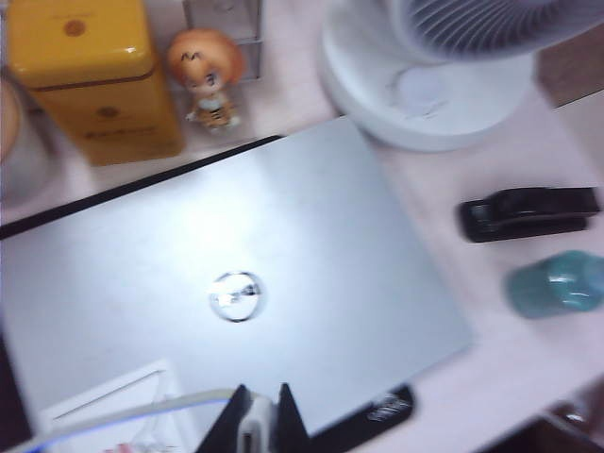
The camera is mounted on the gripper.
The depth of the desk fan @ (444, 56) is 32.3 centimetres.
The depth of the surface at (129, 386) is 31.2 centimetres.
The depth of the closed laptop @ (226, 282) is 34.3 centimetres.
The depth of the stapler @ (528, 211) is 37.5 centimetres.
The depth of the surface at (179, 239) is 35.0 centimetres.
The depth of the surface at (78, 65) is 26.8 centimetres.
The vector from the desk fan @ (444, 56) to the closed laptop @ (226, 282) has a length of 24.1 centimetres.
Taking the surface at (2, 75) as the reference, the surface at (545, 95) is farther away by 15.2 centimetres.
